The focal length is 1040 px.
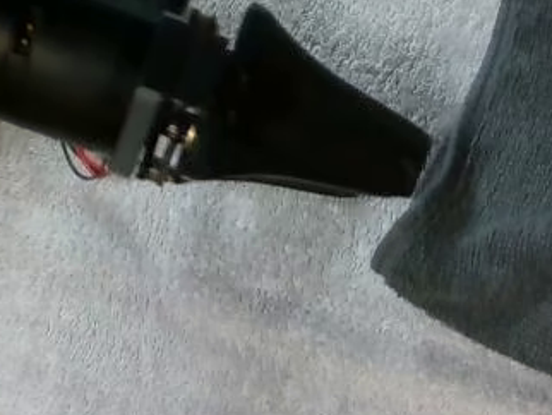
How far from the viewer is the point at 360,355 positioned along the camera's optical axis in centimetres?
39.0

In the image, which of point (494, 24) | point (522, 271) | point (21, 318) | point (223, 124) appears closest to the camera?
point (223, 124)

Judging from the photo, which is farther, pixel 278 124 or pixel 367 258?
pixel 367 258

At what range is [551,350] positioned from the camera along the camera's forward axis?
0.342 metres

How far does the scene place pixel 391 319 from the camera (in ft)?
1.271

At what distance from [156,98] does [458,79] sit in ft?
0.493

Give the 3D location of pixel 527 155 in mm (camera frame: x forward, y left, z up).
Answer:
(367, -88, 18)

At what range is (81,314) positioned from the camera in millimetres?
463

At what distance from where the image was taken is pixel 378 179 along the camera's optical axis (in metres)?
0.330

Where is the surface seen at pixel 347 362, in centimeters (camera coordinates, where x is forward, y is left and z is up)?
(39.2, -2.7, -5.8)

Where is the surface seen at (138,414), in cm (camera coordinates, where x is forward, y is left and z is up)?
(43.6, 5.8, -8.6)

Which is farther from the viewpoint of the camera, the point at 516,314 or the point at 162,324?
the point at 162,324

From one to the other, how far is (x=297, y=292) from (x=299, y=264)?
0.036 ft

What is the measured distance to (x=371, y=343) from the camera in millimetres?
389

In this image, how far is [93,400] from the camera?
44.9cm

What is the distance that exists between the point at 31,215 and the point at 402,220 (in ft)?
0.645

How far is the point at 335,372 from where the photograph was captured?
39.4 centimetres

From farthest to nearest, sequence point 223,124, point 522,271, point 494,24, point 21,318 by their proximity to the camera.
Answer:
1. point 21,318
2. point 494,24
3. point 522,271
4. point 223,124

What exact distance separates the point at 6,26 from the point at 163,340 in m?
0.182

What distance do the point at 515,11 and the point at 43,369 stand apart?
25.4 cm

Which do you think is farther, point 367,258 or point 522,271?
point 367,258

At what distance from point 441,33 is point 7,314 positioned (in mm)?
237

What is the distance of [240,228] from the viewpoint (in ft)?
1.412
